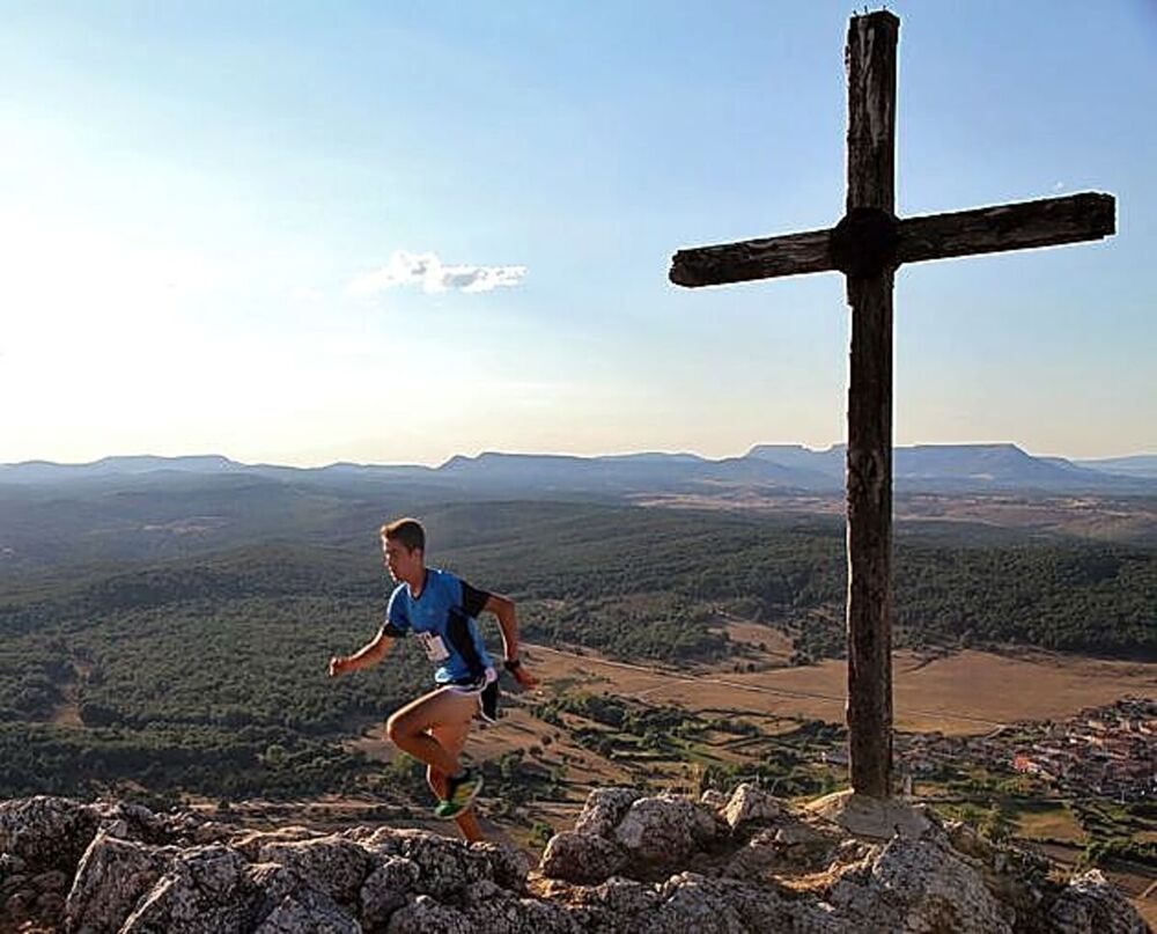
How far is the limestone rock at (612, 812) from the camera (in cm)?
581.6
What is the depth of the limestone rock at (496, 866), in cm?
498.8
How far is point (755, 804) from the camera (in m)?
5.965
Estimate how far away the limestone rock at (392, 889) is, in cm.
455.1
